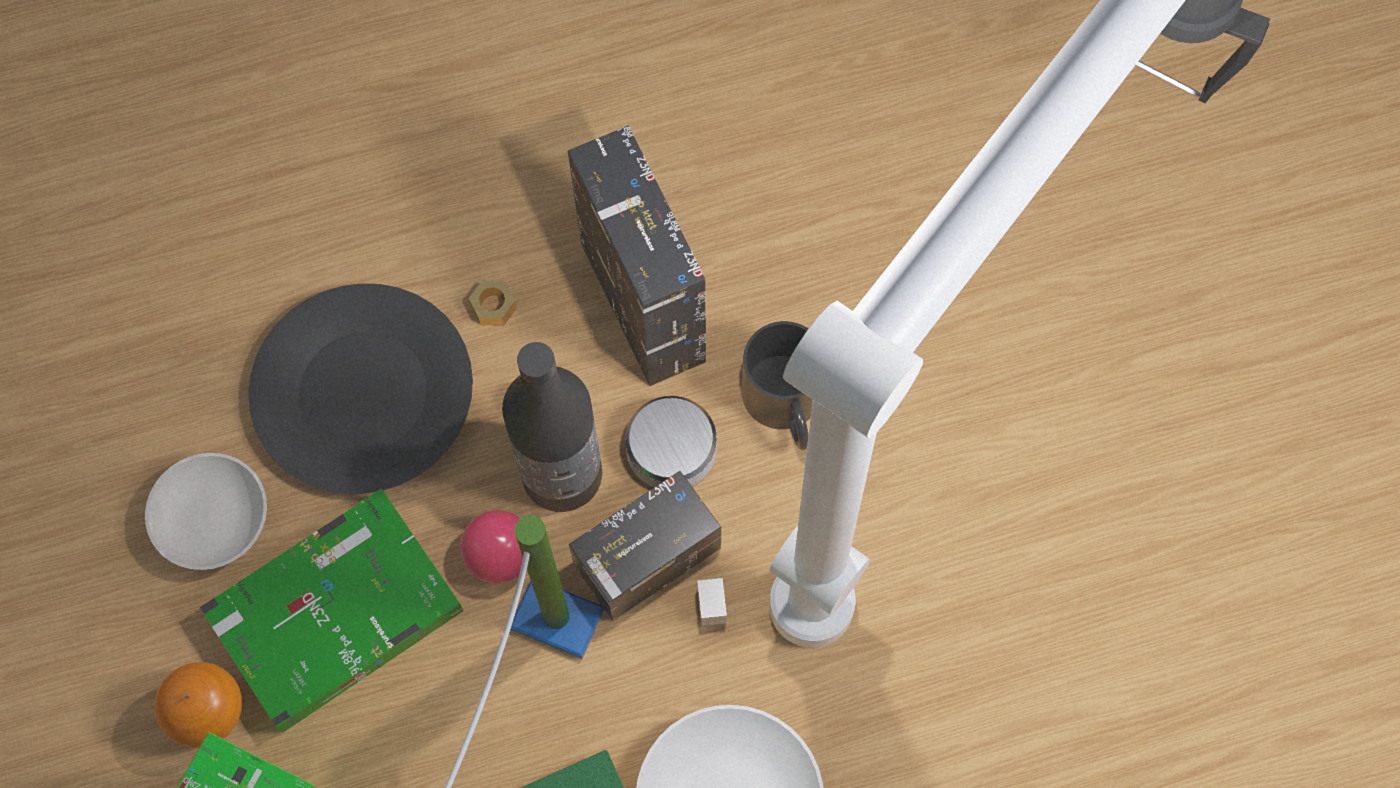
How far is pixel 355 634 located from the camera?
1.788 metres

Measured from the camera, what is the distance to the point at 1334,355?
6.255 ft

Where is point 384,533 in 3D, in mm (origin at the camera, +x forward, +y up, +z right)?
(1820, -127, -288)

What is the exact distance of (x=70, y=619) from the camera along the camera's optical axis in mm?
1824

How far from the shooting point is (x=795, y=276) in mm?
1937

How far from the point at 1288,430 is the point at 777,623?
0.522 meters

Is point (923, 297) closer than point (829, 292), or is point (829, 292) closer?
point (923, 297)

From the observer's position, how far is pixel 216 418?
74.40 inches

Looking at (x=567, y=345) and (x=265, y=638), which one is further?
(x=567, y=345)

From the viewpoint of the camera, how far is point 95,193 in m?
1.970

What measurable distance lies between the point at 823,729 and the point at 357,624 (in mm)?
428

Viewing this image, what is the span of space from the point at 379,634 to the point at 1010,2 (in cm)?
89.8

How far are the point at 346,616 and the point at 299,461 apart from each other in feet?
0.533

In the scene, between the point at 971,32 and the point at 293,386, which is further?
the point at 971,32

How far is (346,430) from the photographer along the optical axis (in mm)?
1881

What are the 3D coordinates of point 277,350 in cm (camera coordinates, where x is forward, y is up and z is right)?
(189.8, 4.1, -40.2)

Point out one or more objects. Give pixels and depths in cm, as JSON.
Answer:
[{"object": "can", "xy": [671, 440], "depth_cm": 184.3}, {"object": "block", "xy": [712, 602], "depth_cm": 179.5}]

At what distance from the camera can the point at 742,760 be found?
1.774 metres
